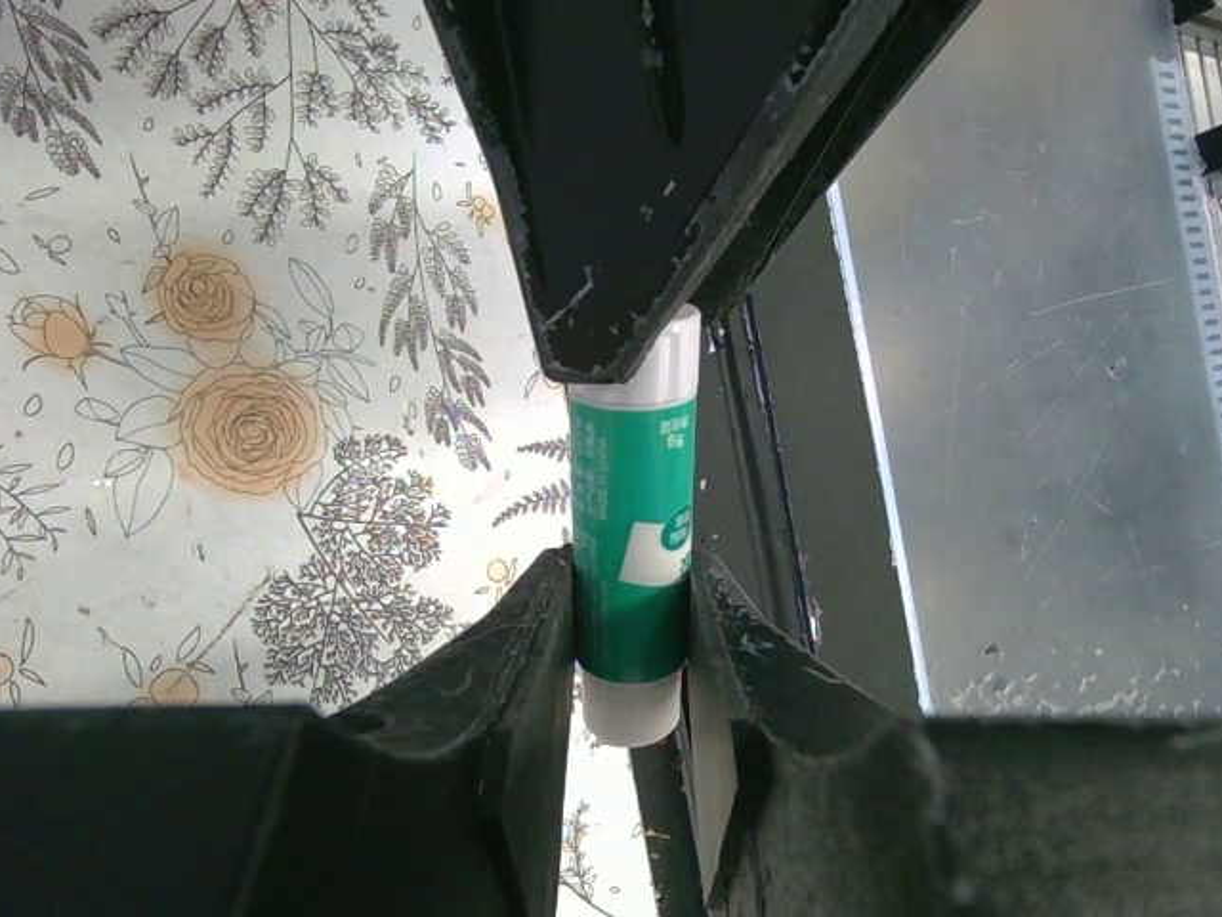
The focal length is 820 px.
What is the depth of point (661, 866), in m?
0.31
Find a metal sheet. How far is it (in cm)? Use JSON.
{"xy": [1075, 491], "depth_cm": 46.7}
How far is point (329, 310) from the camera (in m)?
0.26
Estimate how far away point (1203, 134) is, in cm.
58.8
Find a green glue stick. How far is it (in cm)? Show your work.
Location: (636, 415)
Opposite edges: (574, 523), (690, 527)
Apparent span = √((690 - 574)² + (527 - 523)²) = 116 px
True span ≈ 1.8 cm
Depth = focal length × true span / apparent span = 820 × 1.8 / 116 = 12.7 cm
